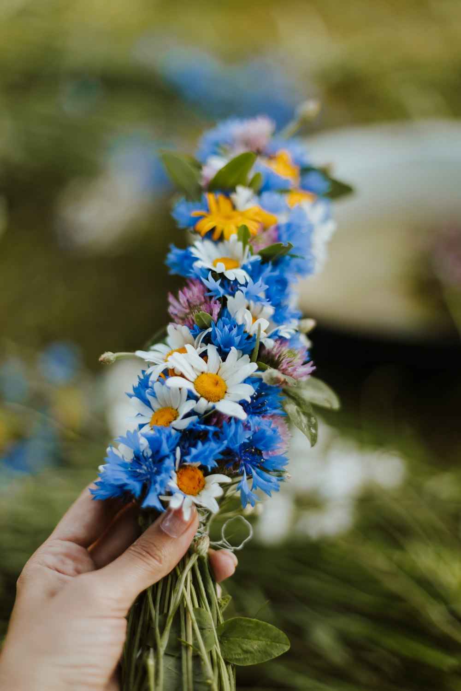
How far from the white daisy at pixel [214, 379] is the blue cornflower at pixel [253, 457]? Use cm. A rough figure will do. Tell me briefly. Best guess: 4 centimetres.
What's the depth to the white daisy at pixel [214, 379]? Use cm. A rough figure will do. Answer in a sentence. It's roughly 35 centimetres from the lens.
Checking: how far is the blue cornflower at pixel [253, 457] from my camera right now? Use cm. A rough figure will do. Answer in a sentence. I'd say 34 centimetres.
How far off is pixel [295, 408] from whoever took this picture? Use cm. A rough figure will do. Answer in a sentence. I'd say 37 centimetres.
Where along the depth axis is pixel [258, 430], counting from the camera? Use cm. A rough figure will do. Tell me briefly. Looks like 34 centimetres.
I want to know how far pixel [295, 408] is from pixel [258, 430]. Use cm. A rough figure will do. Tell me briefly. About 3 centimetres apart.
